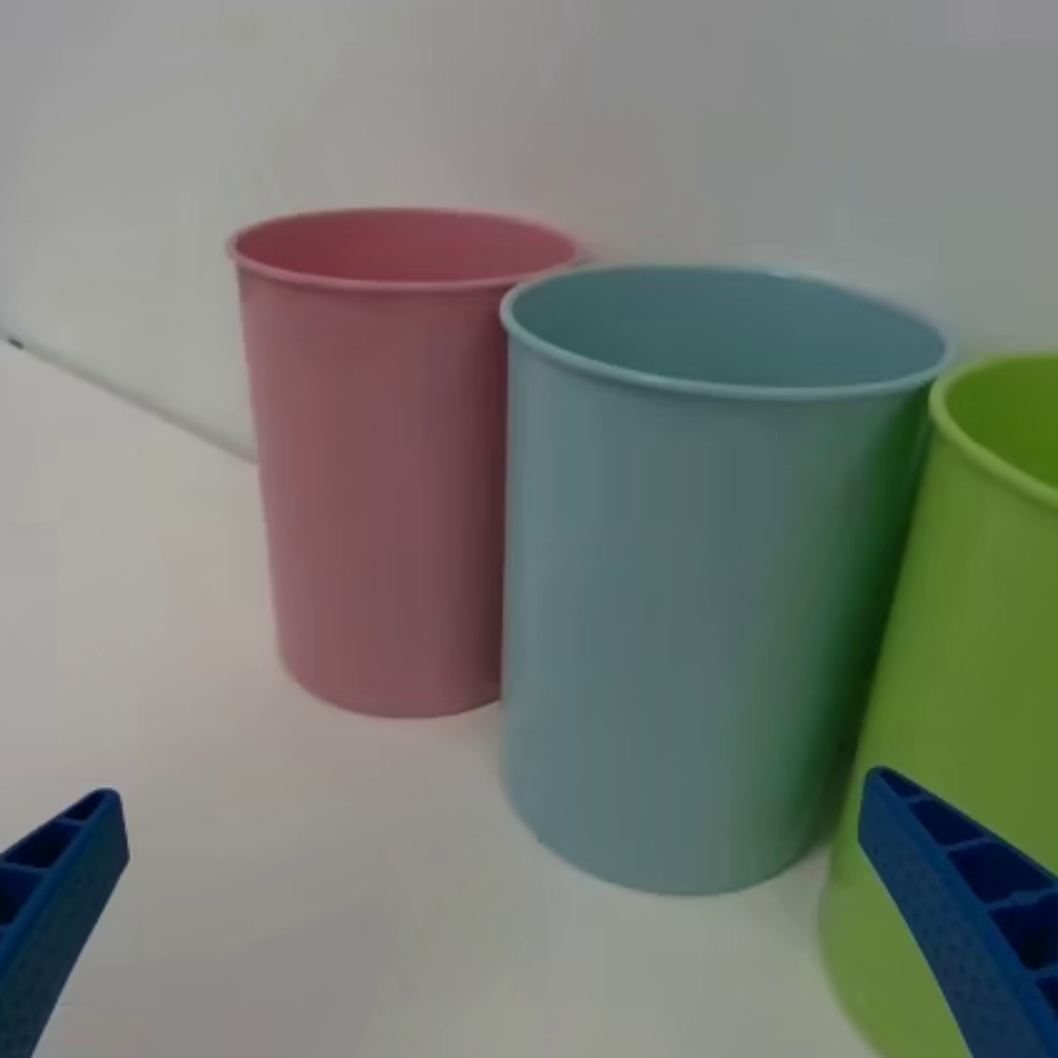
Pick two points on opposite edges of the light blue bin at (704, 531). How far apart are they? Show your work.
Real size ≈ 26.3 cm
Edge pixels: (725, 268), (725, 889)
Size in the image = 889 - 268 = 621 px
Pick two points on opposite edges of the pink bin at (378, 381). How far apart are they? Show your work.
Real size ≈ 26.2 cm
Edge pixels: (402, 211), (402, 714)
Size in the image = 714 - 211 = 503 px
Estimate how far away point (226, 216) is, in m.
0.67
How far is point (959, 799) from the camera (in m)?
0.29
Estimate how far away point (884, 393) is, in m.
0.30
